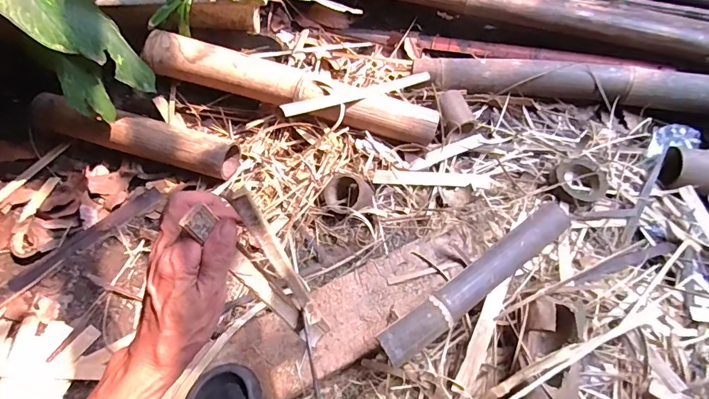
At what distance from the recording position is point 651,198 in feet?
2.532

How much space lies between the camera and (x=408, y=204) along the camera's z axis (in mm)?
788

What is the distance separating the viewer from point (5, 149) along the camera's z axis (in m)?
0.902

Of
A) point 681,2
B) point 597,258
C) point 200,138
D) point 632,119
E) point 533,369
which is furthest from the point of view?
point 681,2

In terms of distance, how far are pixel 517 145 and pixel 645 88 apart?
0.911 ft

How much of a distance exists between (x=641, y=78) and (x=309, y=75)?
2.137 feet

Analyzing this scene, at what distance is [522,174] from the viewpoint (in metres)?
0.807

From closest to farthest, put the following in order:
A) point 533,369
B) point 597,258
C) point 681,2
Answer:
point 533,369 → point 597,258 → point 681,2

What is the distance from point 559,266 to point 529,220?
0.086 metres

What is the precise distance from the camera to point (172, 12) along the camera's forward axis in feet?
2.549

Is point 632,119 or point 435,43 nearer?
point 632,119

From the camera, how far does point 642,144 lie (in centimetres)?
84.6

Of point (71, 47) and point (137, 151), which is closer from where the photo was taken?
point (71, 47)

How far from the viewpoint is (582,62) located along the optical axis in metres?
0.874

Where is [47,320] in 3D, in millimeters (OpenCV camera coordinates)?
(-500, 197, 696)

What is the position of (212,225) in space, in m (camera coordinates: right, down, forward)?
(-0.105, 0.019, 0.315)

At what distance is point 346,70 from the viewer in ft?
3.191

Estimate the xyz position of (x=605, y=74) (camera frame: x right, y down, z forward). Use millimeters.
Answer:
(502, -249, 853)

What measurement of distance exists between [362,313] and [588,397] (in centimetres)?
34.8

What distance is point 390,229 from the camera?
0.769 metres

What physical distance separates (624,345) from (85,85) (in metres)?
0.959

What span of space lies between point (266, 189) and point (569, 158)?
56.9cm

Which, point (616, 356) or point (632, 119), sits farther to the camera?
point (632, 119)
